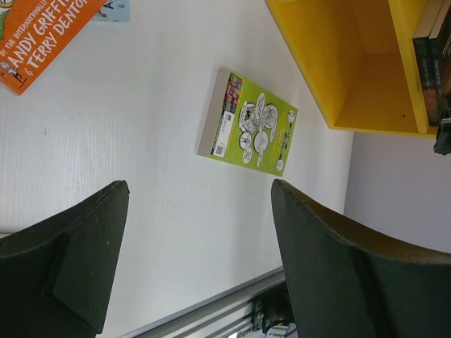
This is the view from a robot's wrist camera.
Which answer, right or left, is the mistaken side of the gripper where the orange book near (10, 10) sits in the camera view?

right

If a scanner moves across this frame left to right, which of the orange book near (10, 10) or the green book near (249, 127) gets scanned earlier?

the orange book

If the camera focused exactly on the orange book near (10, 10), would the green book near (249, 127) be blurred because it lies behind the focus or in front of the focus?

behind the focus

